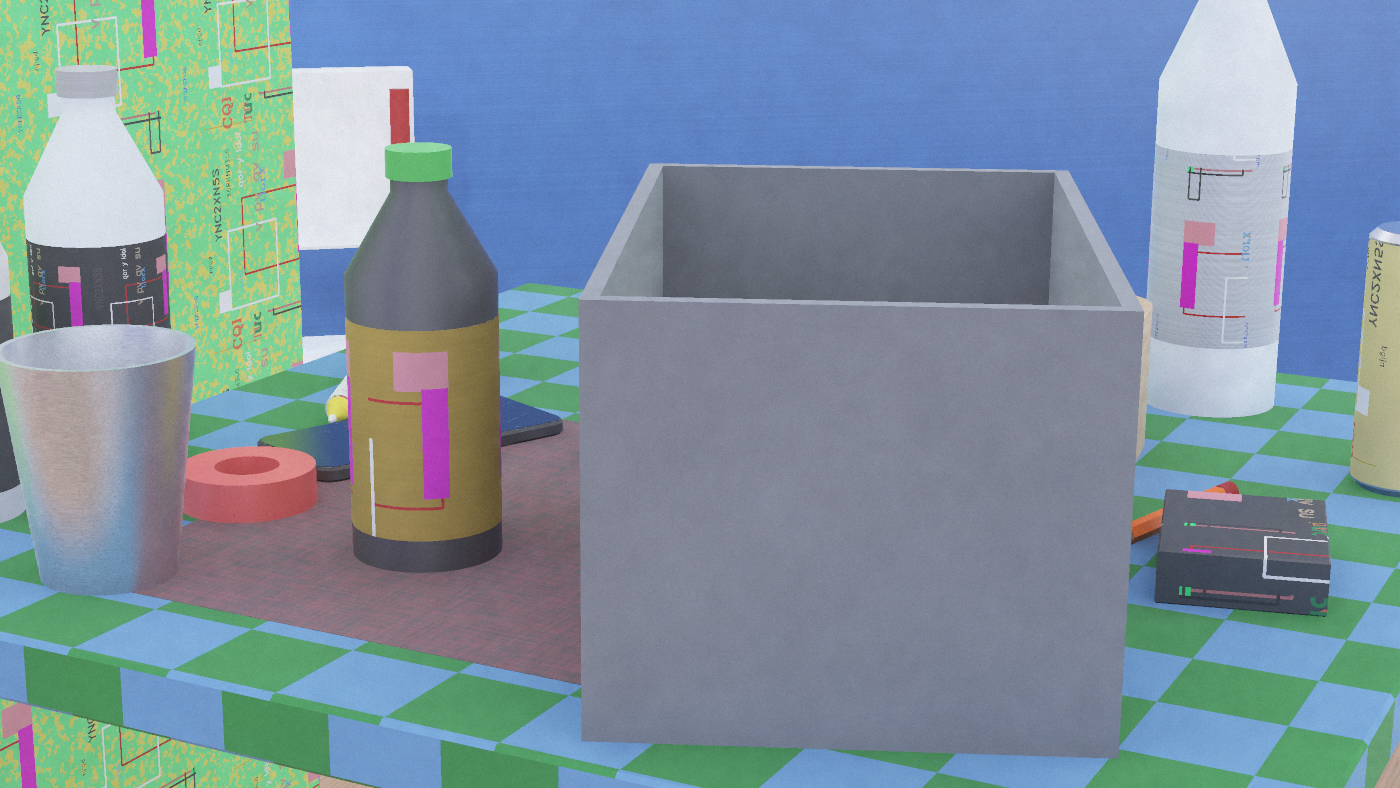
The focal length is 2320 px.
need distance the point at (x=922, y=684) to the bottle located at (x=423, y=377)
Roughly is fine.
Close to 29 cm.

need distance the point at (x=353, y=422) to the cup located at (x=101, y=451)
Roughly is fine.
Close to 12 cm.

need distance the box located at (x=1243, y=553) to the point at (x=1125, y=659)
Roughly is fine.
Close to 9 cm.

